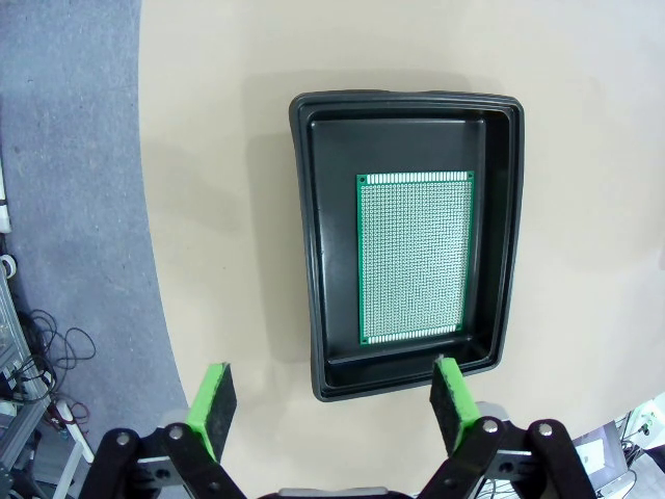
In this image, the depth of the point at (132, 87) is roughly 88 cm.
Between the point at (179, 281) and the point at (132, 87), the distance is 94 cm.
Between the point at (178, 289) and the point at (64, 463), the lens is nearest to the point at (178, 289).
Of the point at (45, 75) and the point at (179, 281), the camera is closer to the point at (179, 281).
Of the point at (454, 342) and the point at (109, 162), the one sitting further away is the point at (109, 162).
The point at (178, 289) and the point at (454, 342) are 20 cm apart.
